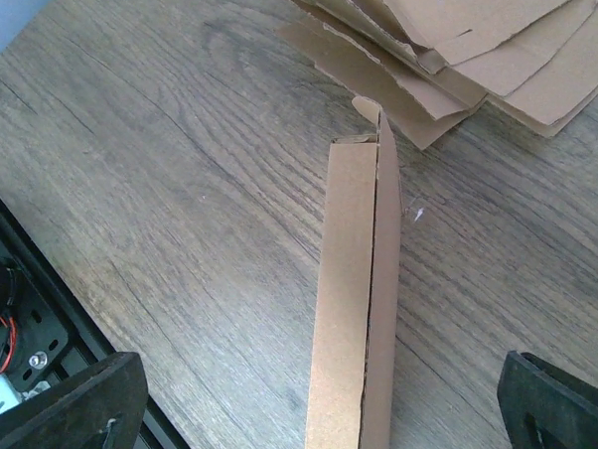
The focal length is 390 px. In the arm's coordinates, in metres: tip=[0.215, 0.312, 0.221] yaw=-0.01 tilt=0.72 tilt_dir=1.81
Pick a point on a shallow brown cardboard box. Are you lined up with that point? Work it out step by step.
Shallow brown cardboard box: at (356, 305)
Spot straight below the gripper: (358, 359)
Error right in the picture ≈ -0.001 m
Error up in the picture ≈ 0.022 m
Picture right, in the arm's axes = (cos(yaw), sin(yaw)) = (cos(-0.01), sin(-0.01)) = (1.000, -0.010)
Picture up, in the arm's axes = (-sin(yaw), cos(yaw)) = (0.010, 1.000)
Move = error right × picture right + error up × picture up = -0.001 × (1.000, -0.010) + 0.022 × (0.010, 1.000) = (-0.001, 0.022) m
Goal = tip + move = (0.215, 0.312) + (-0.001, 0.022) = (0.214, 0.334) m
Distance to move = √((-0.001)² + 0.022²) = 0.022 m
Lined up (within 0.02 m)? 0.022 ≥ 0.02, so no
